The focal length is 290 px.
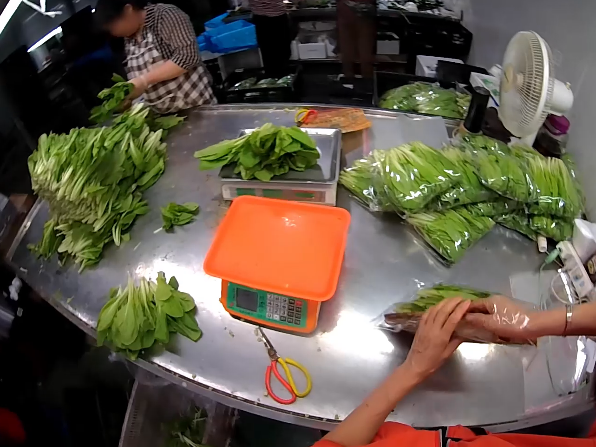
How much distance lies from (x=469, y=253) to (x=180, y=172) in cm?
104.9

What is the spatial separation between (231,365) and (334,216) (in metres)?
0.431

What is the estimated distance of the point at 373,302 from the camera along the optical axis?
650mm

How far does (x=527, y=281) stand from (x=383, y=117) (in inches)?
31.87

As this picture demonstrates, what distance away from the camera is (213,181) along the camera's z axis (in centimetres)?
95.2

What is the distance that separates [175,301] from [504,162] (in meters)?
0.953

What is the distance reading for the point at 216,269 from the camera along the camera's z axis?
0.616 m

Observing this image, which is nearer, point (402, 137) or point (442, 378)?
point (442, 378)

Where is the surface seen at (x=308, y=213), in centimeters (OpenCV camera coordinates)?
(2.5, -2.3, 67.0)

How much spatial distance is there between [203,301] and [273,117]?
2.636 ft

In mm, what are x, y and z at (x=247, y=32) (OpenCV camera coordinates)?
(-545, -1940, 2424)

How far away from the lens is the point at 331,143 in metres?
0.841

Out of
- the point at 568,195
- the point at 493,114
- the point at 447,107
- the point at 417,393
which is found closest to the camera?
the point at 417,393

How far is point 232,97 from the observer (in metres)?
2.104

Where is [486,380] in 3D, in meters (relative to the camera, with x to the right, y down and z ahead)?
(0.417, 0.364, 0.468)

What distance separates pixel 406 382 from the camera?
400 millimetres

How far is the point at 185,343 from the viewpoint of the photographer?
642mm

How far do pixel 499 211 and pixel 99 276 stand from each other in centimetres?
129.1

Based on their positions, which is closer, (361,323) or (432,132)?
(361,323)

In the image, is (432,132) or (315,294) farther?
(432,132)

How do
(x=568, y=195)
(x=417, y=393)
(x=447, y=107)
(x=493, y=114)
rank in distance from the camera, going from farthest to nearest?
(x=447, y=107)
(x=493, y=114)
(x=568, y=195)
(x=417, y=393)

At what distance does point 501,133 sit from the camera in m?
0.853

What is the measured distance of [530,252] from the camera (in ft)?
2.257
